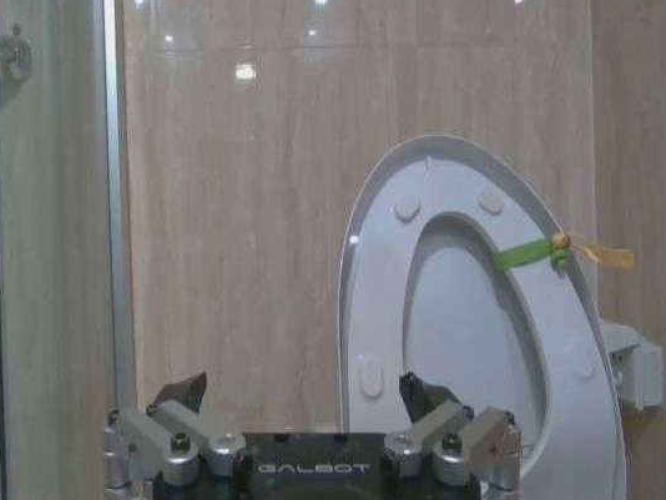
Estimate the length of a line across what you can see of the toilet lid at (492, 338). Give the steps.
Actual size ~ 36.6 cm
Edges: (341, 342), (600, 336)
Size in the image = sqrt((600 - 341)**2 + (342 - 336)**2) = 259 px
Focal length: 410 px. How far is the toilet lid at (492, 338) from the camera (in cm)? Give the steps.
Distance from the camera = focal length * actual size / size in the image = 410 * 36.6 / 259 = 57.9 cm
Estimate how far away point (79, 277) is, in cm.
80.9
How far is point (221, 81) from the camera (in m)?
0.935
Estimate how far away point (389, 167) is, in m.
0.636
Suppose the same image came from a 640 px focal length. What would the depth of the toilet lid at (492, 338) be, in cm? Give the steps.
Distance from the camera = focal length * actual size / size in the image = 640 * 36.6 / 259 = 90.4 cm
